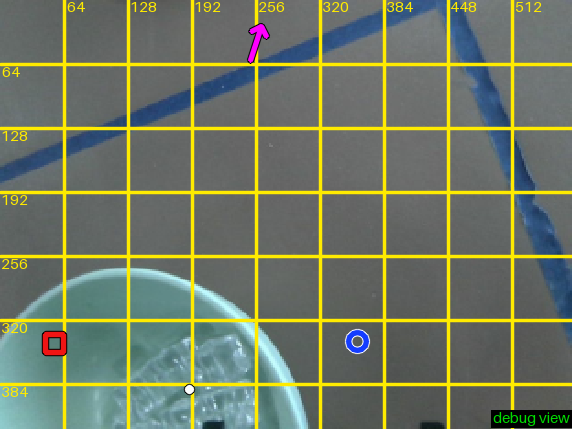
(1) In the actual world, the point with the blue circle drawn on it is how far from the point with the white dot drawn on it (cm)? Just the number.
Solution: 7.7
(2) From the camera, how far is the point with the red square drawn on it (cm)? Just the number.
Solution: 16.9
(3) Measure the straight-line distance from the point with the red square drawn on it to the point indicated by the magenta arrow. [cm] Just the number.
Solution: 17.6
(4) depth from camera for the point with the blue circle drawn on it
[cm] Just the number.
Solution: 18.1
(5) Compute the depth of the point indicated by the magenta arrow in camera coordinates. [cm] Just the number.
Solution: 21.2
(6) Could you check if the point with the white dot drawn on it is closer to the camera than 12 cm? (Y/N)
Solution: N.
